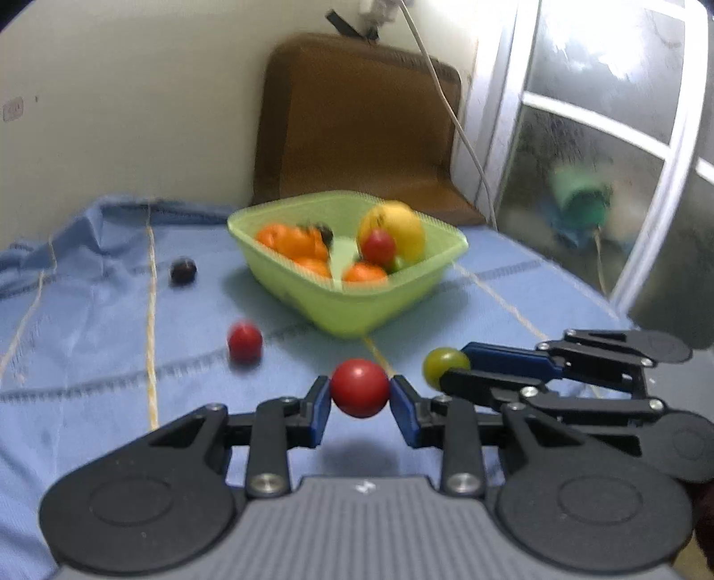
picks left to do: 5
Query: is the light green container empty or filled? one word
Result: Filled
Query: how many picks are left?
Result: There are 5 picks left.
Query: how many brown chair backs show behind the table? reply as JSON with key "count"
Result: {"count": 1}
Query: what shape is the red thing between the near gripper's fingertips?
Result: Round, like a ball
Query: Straight-line distance, the red cherry tomato near <359, 387> to the green basket near <357, 308>? [millimeters] Just the number.
Result: 81
Query: Please determine how far apart the dark tomato near <183, 270> and the green tomato near <442, 366> are. [millimeters] Just the number.
Result: 230
